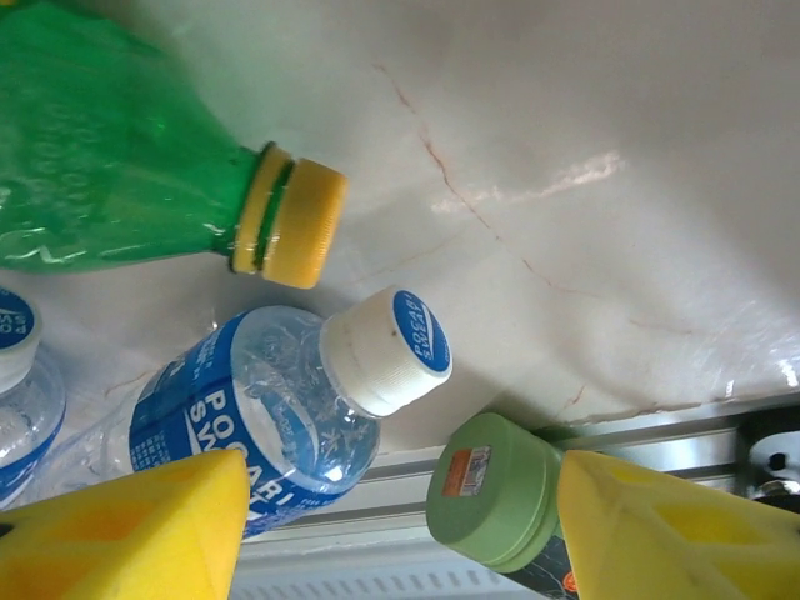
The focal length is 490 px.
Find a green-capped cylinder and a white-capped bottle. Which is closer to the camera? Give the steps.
Green-capped cylinder: pixel (494, 494), depth ≈ 15.8 cm
White-capped bottle: pixel (269, 414), depth ≈ 12.6 cm
Compare the depths: 12.6 < 15.8
Closer to the camera: white-capped bottle
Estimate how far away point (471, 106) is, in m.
0.127
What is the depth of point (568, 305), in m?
0.160
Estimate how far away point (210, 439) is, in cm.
12.5
